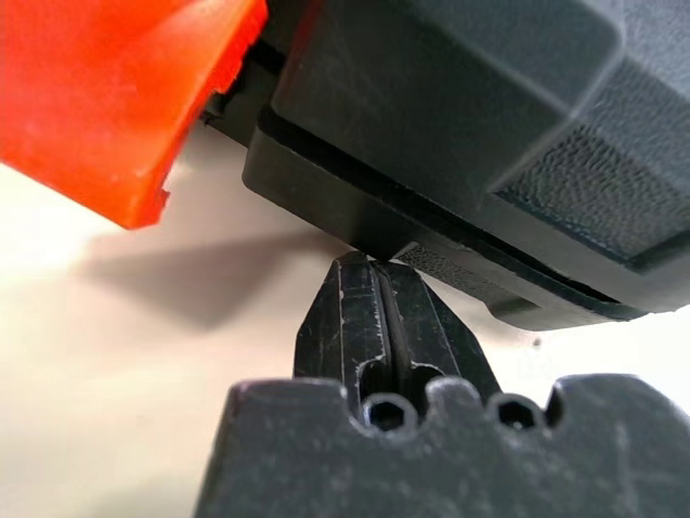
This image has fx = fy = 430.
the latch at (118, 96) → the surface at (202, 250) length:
0.055 meters
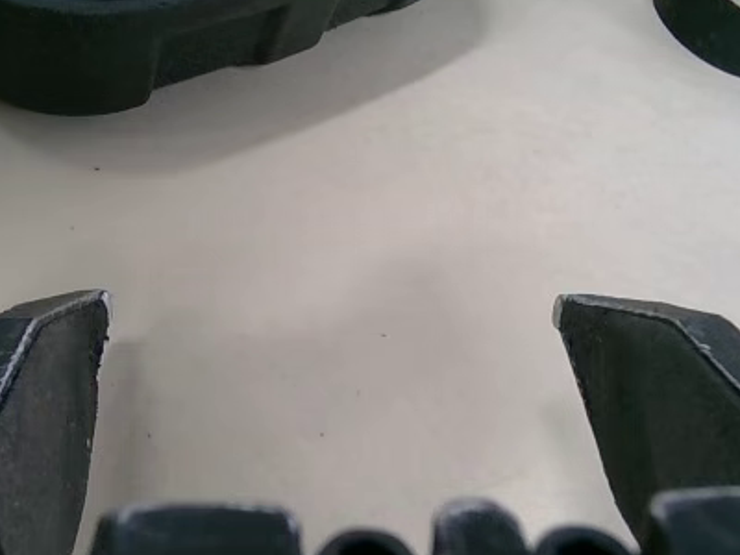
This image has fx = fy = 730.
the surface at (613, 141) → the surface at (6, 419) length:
0.169 meters
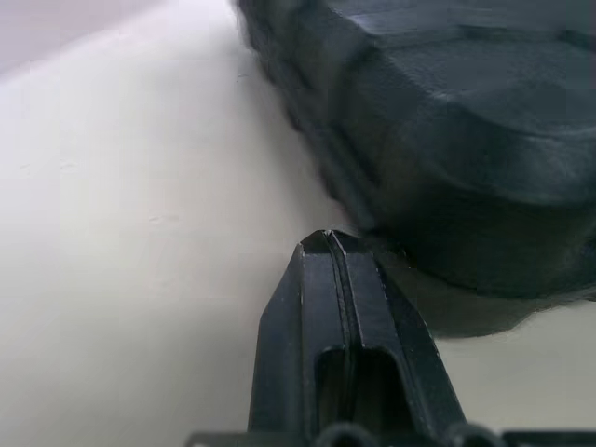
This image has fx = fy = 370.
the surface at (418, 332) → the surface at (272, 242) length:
0.068 meters
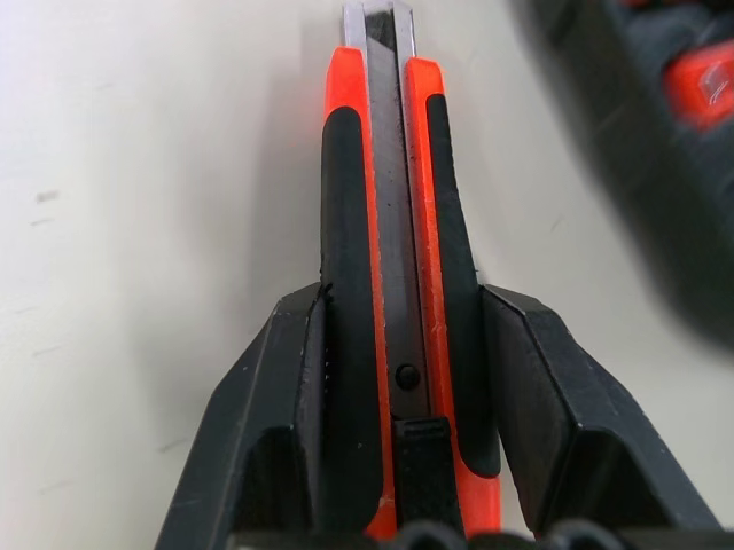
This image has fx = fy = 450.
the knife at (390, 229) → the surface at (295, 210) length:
0.026 meters
